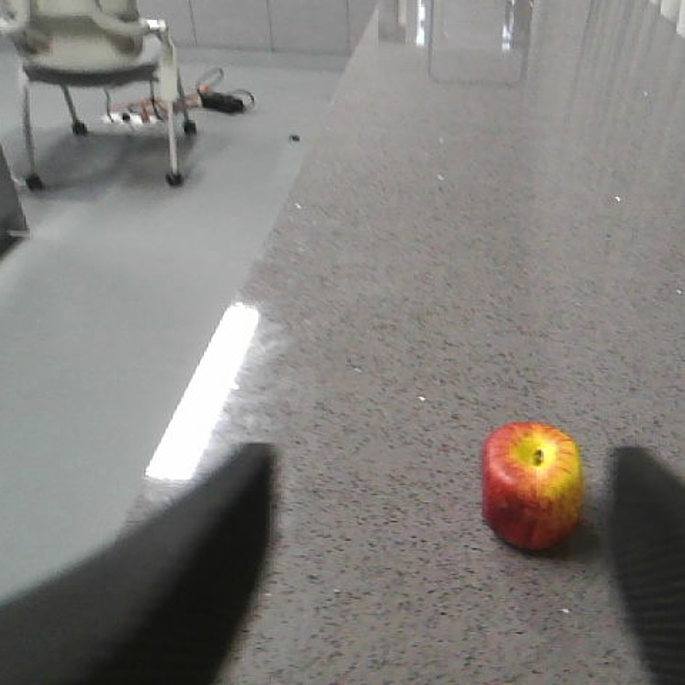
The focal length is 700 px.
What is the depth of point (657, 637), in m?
0.096
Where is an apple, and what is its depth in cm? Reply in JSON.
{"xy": [531, 463], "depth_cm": 43.7}
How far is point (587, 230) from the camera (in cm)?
80.6
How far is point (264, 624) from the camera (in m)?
0.403
